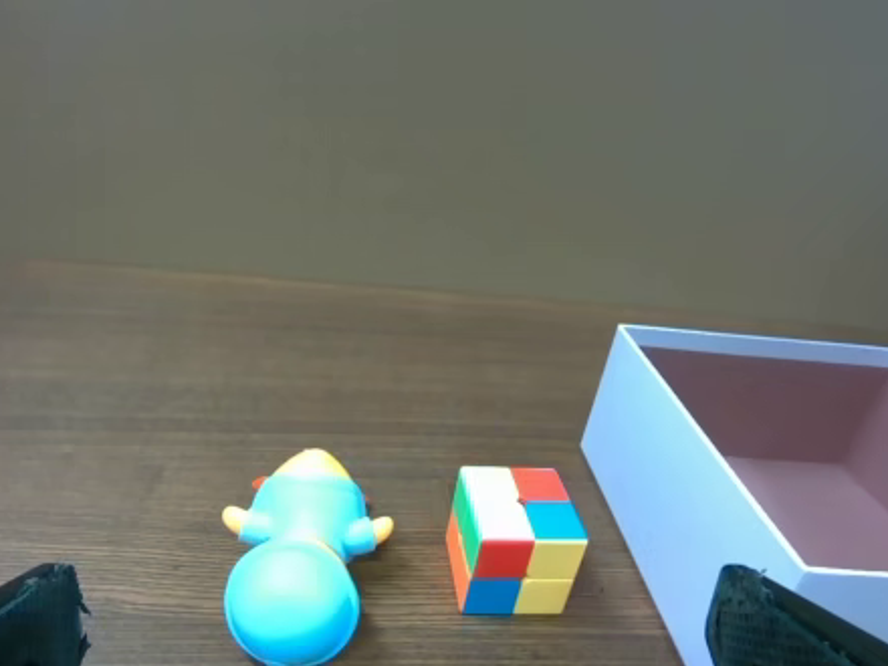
- Starting your eye at the blue duck toy in the image and moving it to the colour cube at [515, 533], does your gaze move left or right? Answer in JSON.
- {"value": "right"}
- If only the colour cube at [515, 533] can be moved, which way, right or left, should it go in the camera image to line up with the gripper? Answer in JSON.
- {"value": "left"}
- If the gripper was sweeping rightward in the camera view to line up with the blue duck toy and stopped now, which describes its error, overshot or stopped short? Answer in JSON.
- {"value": "overshot"}
